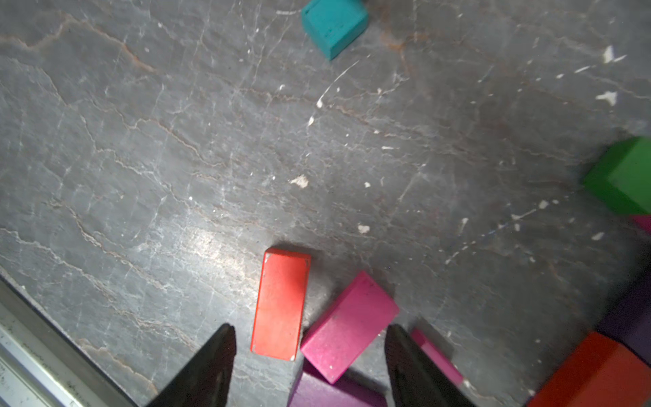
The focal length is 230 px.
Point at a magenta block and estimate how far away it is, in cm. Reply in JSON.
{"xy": [365, 310], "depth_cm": 13.7}
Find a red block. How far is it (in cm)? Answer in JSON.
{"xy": [285, 266], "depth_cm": 14.0}
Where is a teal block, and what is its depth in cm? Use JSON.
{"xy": [335, 20], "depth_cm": 13.5}
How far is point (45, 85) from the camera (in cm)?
16.7
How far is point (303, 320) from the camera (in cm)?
15.5
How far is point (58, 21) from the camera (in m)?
0.166
